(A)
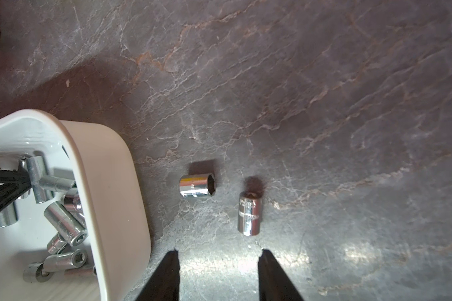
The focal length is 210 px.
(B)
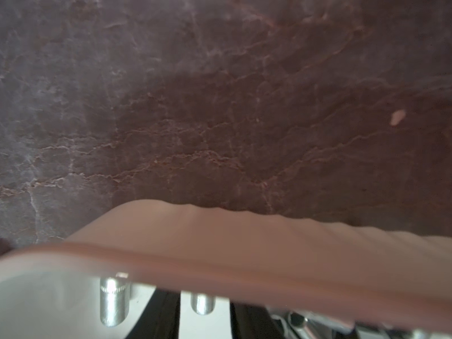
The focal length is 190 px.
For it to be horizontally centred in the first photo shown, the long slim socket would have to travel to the right.
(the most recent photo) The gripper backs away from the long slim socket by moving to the right.
